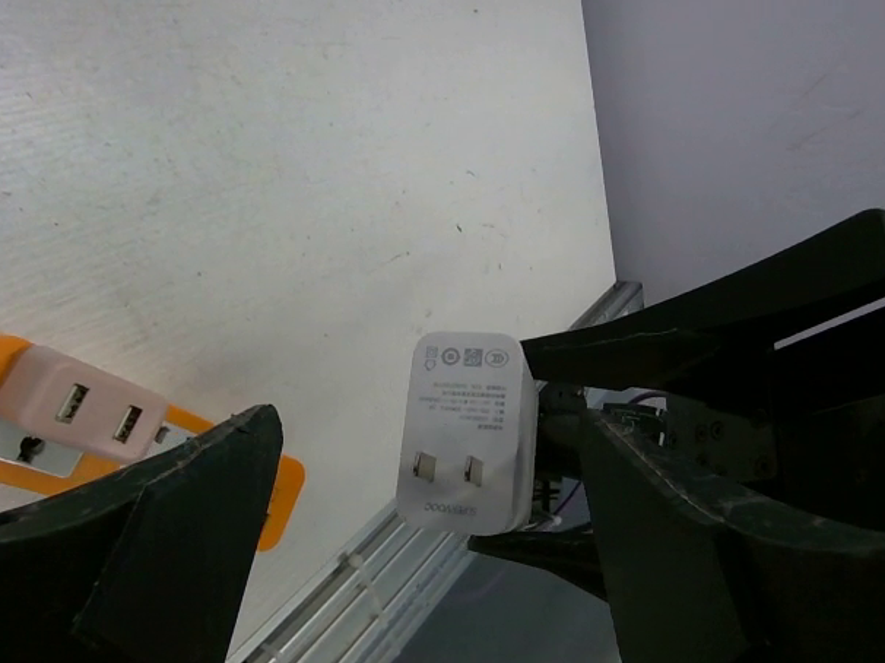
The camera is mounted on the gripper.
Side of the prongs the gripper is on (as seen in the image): left
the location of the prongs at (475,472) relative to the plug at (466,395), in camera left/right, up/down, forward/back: 0.2 cm right, 2.0 cm down and 0.7 cm back
